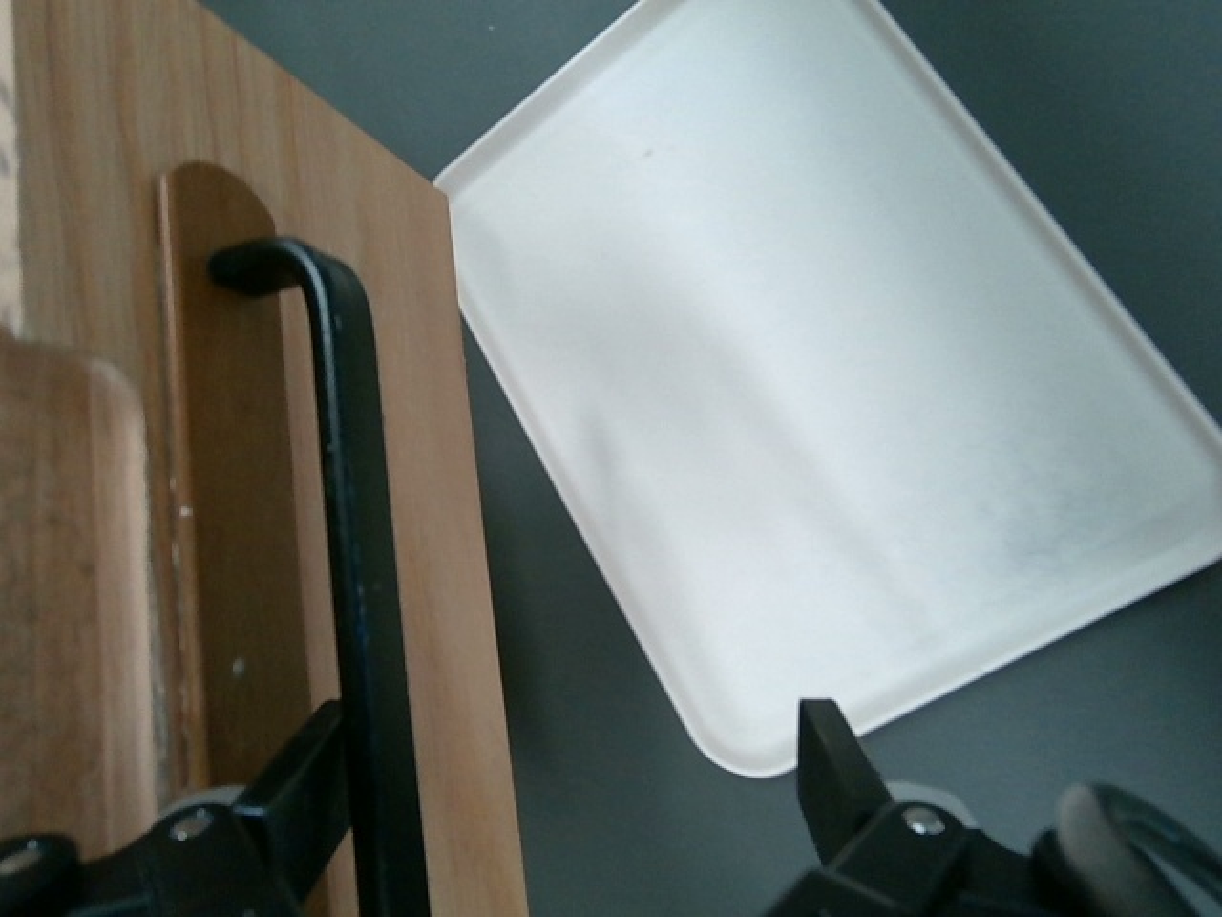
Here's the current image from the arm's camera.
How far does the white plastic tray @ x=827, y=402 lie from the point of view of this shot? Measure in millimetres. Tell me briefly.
Looks like 361mm.

